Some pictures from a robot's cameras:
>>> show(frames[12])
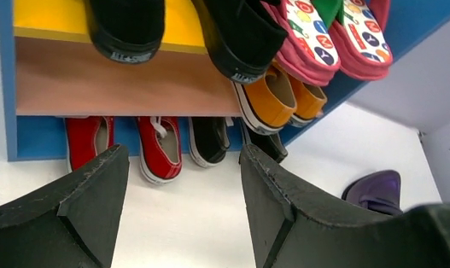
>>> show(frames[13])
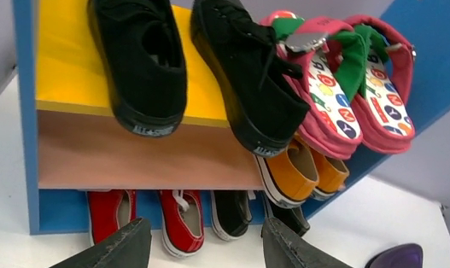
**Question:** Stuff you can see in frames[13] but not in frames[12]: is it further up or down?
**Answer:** up

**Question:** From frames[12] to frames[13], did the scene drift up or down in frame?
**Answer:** down

